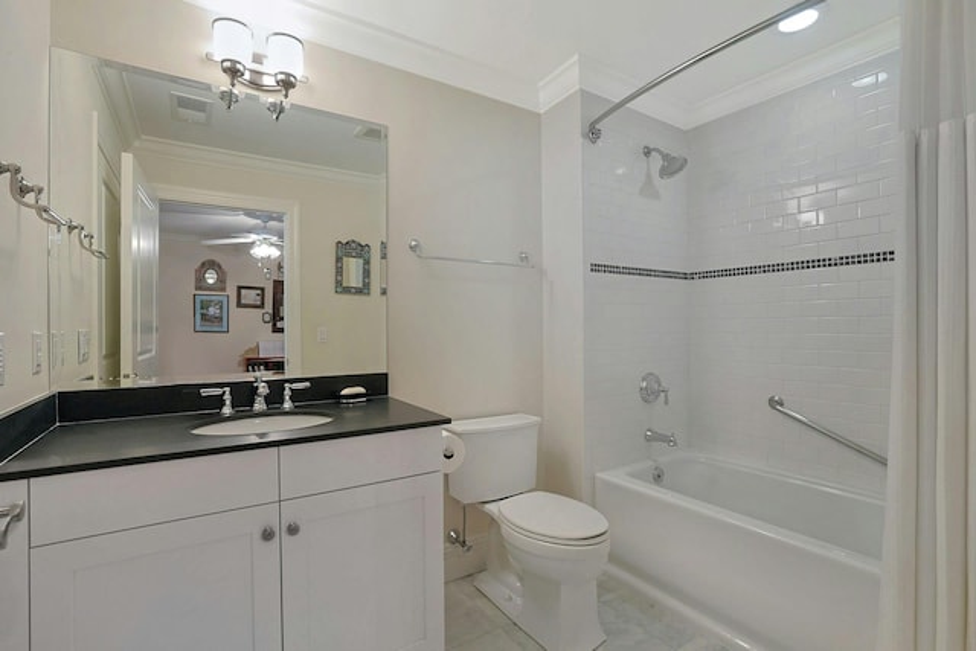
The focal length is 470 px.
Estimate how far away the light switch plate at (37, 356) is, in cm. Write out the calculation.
Opposite edges: (37, 331), (37, 375)
Physical size ≈ 12.1 cm
Apparent size = 375 − 331 = 44 px
Distance from the camera = focal length × physical size ÷ apparent size = 470 × 12.1 ÷ 44 = 129.2 cm
